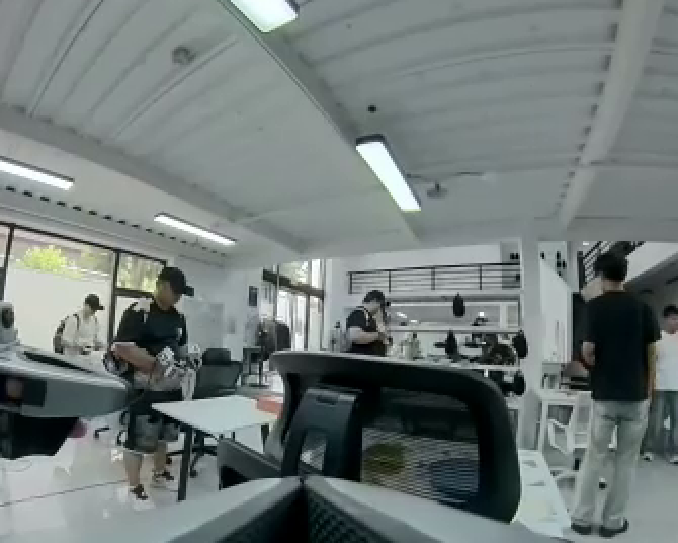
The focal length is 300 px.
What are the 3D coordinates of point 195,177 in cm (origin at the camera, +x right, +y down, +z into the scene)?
(-155.4, -108.6, 316.8)

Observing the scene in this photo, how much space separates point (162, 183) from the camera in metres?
3.01

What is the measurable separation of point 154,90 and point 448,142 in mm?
2340

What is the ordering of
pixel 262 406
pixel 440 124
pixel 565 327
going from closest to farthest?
pixel 262 406
pixel 440 124
pixel 565 327

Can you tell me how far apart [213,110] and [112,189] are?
1980mm

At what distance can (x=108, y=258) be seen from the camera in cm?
423.5

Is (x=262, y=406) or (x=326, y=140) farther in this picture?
(x=326, y=140)

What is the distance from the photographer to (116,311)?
4215 millimetres

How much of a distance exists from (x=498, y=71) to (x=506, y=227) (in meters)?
2.54

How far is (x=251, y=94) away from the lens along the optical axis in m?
2.08

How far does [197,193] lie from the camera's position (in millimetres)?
3438

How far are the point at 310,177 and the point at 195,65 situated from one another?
1.67m

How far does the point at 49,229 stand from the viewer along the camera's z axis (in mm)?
3390

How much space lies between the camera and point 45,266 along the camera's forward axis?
133.09 inches

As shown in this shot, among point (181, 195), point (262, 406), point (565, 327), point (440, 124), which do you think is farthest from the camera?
point (565, 327)

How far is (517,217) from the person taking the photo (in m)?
3.83

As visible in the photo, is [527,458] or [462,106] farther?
[462,106]

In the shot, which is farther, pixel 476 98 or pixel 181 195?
pixel 181 195

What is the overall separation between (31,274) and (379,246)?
204.67 inches

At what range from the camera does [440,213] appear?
3.96 metres

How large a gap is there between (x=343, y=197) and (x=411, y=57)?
198.1 centimetres

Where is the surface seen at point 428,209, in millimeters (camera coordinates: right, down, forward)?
(1120, -792, 3868)

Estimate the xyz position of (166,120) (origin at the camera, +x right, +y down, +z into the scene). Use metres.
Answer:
(-1.368, -1.297, 2.236)
